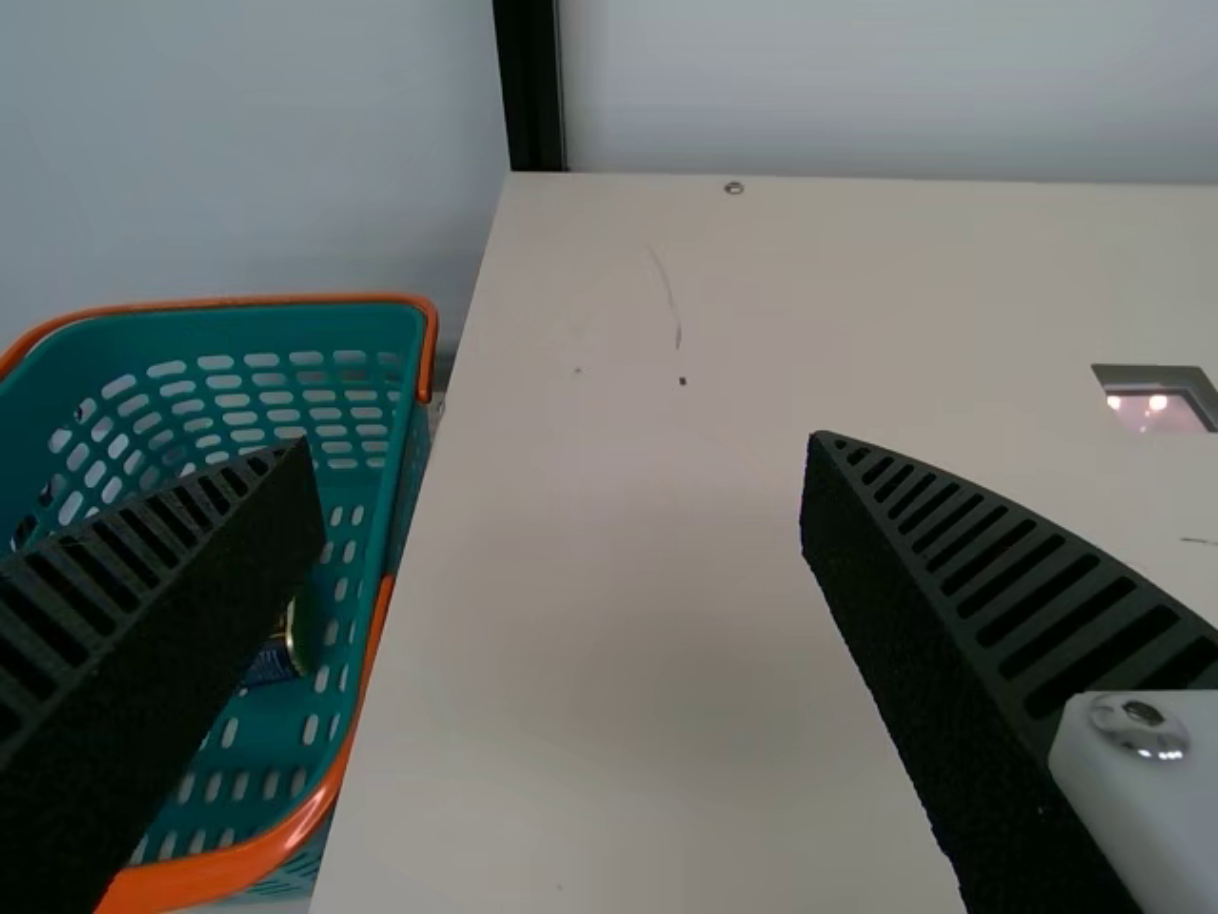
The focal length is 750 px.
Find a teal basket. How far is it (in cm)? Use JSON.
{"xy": [124, 400], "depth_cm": 53.3}
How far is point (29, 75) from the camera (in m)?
0.546
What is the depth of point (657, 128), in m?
0.564
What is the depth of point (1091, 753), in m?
0.062
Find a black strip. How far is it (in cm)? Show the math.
Position in the image: (530, 141)
Endpoints: (502, 87), (561, 83)
Span in pixels = √((561 - 502)² + (87 - 83)²) = 59 px
Physical span ≈ 4.0 cm
Distance = focal length × physical span / span in pixels = 750 × 4.0 / 59 = 50.8 cm
